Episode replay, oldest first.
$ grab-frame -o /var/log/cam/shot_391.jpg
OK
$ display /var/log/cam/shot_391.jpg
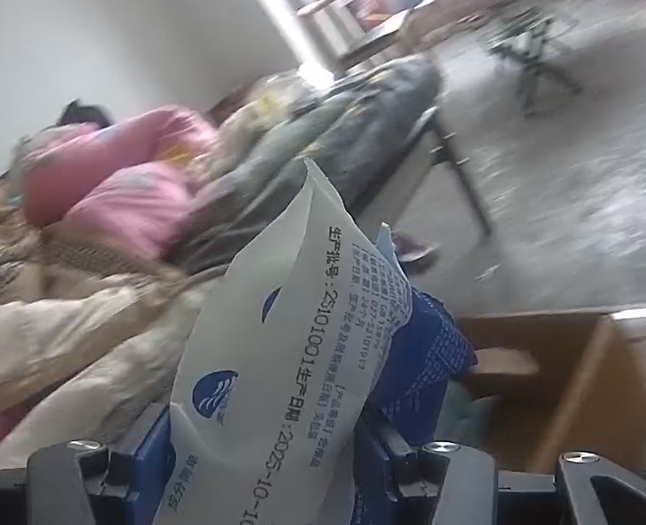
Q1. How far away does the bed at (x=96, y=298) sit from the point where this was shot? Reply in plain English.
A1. Judging by eye, the bed at (x=96, y=298) is 1.01 meters from the camera.

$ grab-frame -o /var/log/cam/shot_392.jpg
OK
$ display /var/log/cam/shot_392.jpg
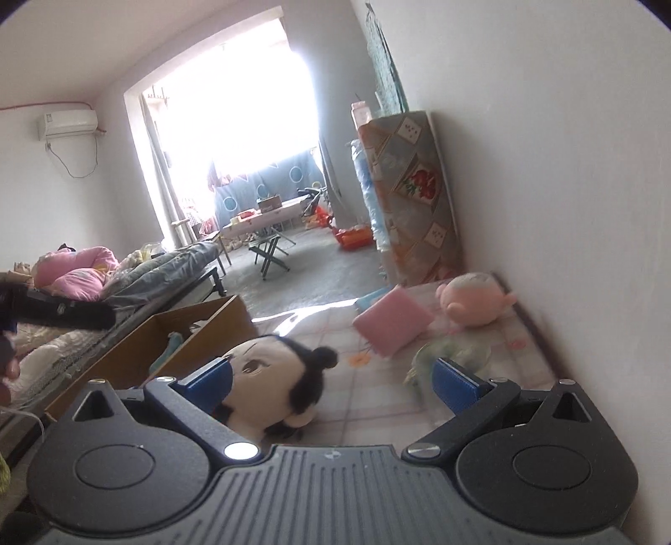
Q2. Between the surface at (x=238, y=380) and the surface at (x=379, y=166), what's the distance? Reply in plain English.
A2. Taking depth into account, the surface at (x=238, y=380) and the surface at (x=379, y=166) are 0.67 meters apart.

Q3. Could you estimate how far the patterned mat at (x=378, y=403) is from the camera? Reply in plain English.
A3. Looking through the camera, the patterned mat at (x=378, y=403) is about 0.35 meters away.

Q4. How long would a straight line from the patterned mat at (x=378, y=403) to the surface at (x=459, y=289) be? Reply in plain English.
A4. The patterned mat at (x=378, y=403) and the surface at (x=459, y=289) sit about 0.19 meters from each other.

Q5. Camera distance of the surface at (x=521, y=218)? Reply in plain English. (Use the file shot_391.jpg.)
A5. From the lens, the surface at (x=521, y=218) is about 1.64 meters away.

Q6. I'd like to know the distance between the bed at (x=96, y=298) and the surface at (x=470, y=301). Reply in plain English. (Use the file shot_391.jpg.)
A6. The Euclidean distance from the bed at (x=96, y=298) to the surface at (x=470, y=301) measures 0.86 meters.

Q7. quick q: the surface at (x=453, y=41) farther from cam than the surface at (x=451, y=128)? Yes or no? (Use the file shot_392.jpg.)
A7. No.

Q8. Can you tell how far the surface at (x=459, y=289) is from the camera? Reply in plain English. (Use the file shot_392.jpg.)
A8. The distance between the camera and the surface at (x=459, y=289) comes out to 0.41 meters.

